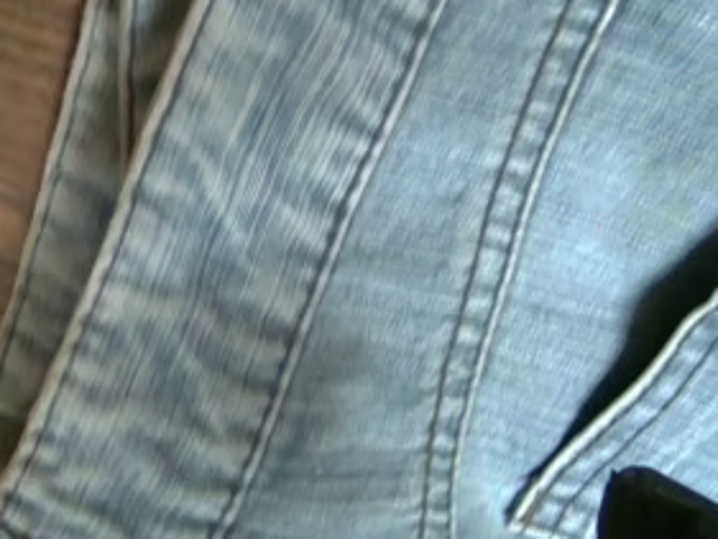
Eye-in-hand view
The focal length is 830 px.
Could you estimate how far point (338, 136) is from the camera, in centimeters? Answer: Around 18.4 centimeters.
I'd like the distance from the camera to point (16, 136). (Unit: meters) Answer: Point (16, 136) sits about 0.163 meters away.
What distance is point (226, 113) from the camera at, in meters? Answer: Looks like 0.175 meters.
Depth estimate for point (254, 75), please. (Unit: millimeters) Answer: I'd say 175 millimeters.
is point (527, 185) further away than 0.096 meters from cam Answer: yes
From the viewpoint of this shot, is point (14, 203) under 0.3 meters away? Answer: yes
